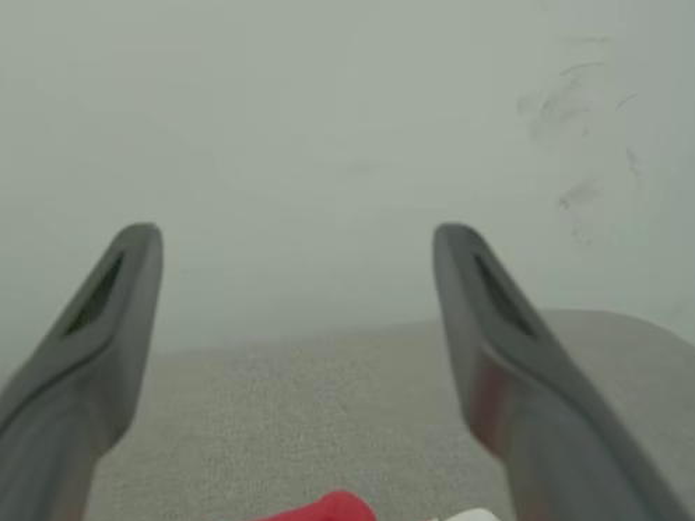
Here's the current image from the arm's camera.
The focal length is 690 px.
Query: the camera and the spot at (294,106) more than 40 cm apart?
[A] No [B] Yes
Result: [B] Yes
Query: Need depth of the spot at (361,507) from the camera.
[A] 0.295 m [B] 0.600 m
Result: [A] 0.295 m
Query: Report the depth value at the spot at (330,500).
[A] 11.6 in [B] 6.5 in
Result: [A] 11.6 in
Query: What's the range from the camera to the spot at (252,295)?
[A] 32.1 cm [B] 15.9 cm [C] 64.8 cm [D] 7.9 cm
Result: [C] 64.8 cm
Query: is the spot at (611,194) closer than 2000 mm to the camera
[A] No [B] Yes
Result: [B] Yes
